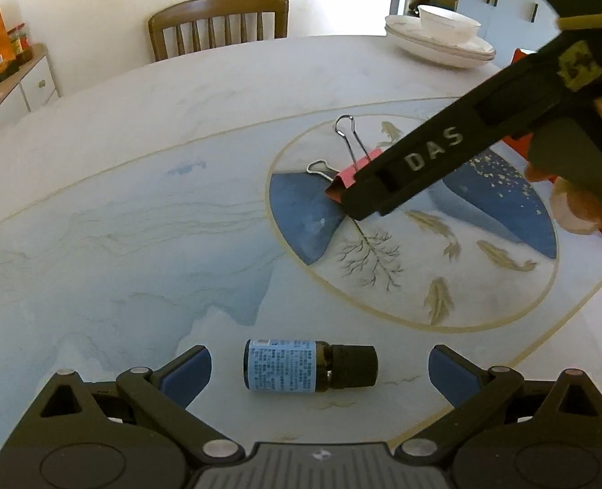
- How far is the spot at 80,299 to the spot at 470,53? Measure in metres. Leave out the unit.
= 0.572
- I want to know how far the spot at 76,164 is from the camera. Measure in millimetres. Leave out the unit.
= 292
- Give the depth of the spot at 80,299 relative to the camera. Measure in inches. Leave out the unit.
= 7.5
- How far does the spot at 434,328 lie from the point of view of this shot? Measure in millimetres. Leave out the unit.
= 179
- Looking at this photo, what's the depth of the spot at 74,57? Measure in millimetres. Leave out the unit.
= 814
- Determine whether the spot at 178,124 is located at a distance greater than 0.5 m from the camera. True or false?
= false
